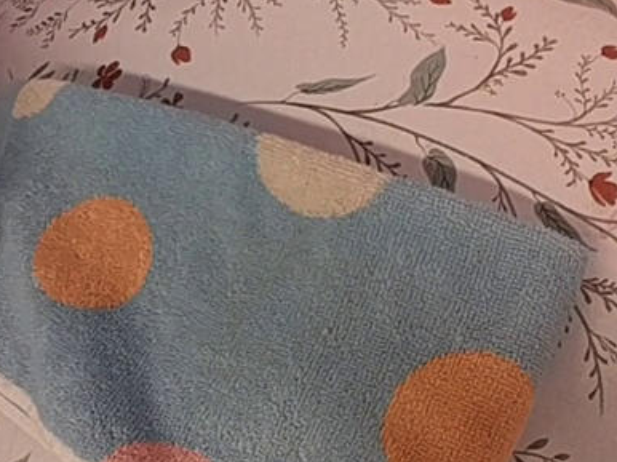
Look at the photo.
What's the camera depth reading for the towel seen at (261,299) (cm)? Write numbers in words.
sixteen centimetres

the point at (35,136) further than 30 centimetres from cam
no

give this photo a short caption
blue polka dot towel on floral fabric

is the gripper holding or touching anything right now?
no gripper is visible in the photo, so i can't see it holding or touching anything.

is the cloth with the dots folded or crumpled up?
it looks folded, with a fairly neat straight edge along the top.

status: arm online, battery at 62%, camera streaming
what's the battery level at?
the battery is at 62%.

